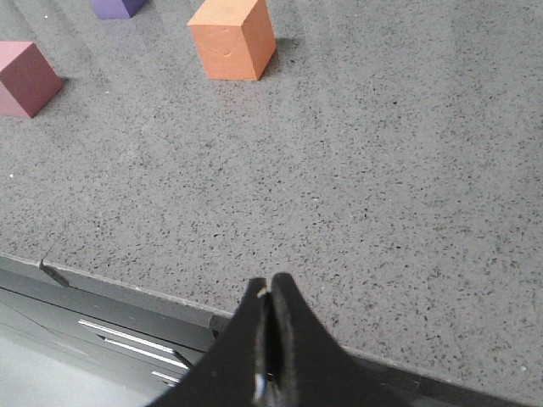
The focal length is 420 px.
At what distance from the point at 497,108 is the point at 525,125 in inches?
1.03

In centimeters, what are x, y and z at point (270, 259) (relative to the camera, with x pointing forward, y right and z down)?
(29.2, 0.1, 4.6)

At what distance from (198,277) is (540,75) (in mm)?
318

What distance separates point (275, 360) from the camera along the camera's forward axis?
0.094m

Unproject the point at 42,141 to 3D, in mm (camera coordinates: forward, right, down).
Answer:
(446, -239, -55)

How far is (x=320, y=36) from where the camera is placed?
45.6cm

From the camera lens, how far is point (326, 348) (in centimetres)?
7.8

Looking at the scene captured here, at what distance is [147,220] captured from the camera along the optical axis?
13.43 inches

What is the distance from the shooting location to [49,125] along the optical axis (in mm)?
463

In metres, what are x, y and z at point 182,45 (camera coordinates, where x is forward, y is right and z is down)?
(0.511, -0.105, -0.180)

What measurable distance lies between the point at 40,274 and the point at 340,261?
25.2 cm

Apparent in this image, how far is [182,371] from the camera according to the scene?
0.643 m

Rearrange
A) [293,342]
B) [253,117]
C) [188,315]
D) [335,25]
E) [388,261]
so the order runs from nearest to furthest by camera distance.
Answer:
1. [293,342]
2. [388,261]
3. [188,315]
4. [253,117]
5. [335,25]

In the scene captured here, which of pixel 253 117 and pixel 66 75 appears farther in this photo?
pixel 66 75

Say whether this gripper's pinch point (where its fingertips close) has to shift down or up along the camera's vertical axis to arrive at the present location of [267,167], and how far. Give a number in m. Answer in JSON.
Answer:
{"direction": "up", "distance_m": 0.054}

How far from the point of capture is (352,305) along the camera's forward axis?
0.257 meters

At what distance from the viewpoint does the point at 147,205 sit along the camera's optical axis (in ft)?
1.154

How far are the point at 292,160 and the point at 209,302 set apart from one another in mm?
135

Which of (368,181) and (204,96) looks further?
(204,96)

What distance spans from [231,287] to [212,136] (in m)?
0.161

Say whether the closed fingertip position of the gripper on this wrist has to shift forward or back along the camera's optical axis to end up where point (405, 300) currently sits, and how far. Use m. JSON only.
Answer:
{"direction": "forward", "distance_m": 0.136}

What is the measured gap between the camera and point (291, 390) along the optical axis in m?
0.065

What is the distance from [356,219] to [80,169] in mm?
268

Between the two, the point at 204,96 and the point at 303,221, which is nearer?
the point at 303,221

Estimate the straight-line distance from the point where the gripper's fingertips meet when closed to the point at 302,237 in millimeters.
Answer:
182

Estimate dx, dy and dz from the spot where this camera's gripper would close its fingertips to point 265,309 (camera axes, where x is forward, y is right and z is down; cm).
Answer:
(-2.3, -0.4, -0.6)

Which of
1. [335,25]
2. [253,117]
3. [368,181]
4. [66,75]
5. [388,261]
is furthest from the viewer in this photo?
[66,75]
